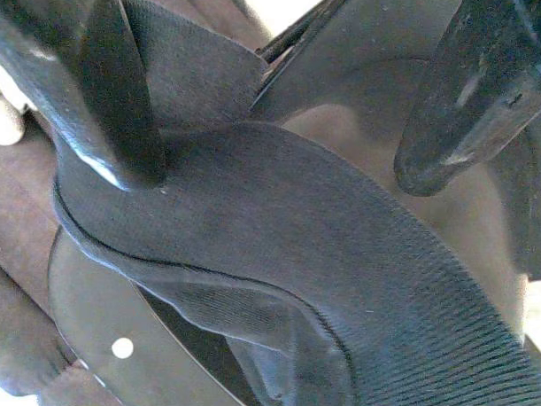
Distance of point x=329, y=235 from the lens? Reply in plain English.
Measured from the camera, point x=329, y=235 is 10.7 centimetres away.

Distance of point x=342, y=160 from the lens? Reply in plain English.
Measured from the camera, point x=342, y=160 is 10.2 centimetres away.

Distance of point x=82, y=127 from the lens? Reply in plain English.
Measured from the camera, point x=82, y=127 is 6.6 centimetres away.

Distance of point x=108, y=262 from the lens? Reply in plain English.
Measured from the camera, point x=108, y=262 is 12.0 centimetres away.

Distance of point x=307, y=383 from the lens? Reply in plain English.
Measured from the camera, point x=307, y=383 is 12.2 centimetres away.

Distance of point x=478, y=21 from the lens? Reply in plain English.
Measured from the camera, point x=478, y=21 is 6.2 centimetres away.

